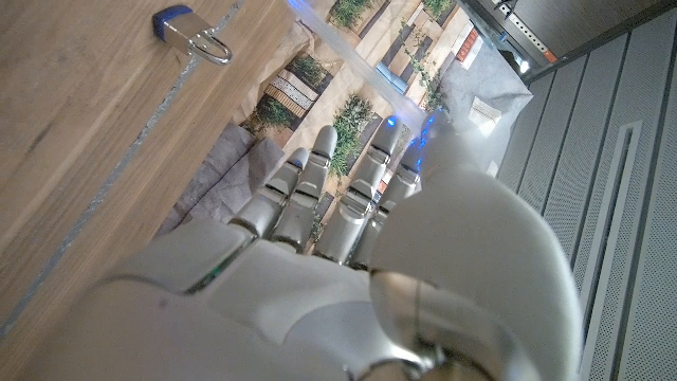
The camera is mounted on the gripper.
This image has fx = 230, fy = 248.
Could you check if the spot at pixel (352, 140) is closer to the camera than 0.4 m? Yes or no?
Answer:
no
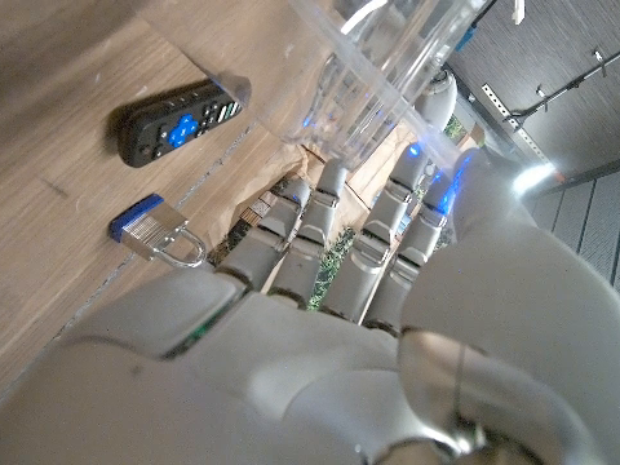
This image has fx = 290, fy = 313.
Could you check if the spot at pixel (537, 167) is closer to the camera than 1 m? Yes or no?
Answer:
no
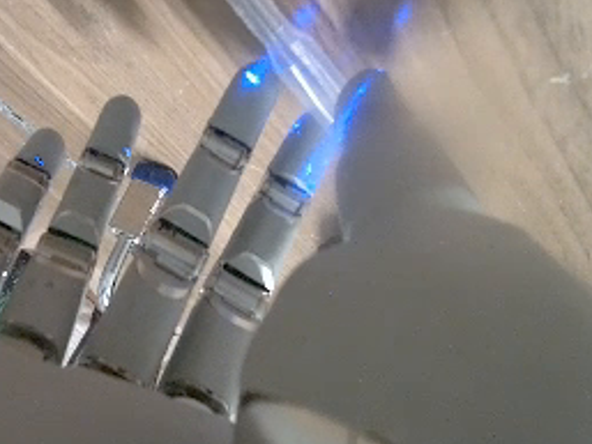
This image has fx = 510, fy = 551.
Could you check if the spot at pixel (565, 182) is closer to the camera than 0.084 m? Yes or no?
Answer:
no
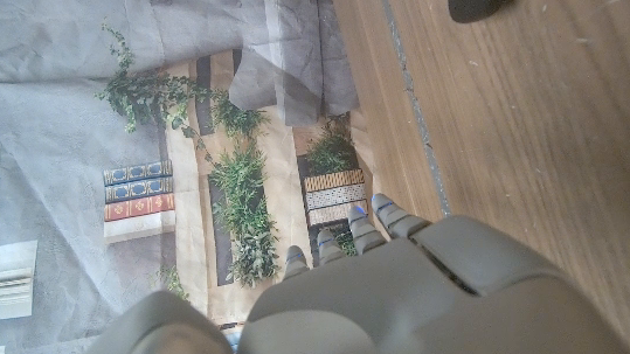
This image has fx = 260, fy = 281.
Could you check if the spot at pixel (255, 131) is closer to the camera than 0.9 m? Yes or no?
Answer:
yes
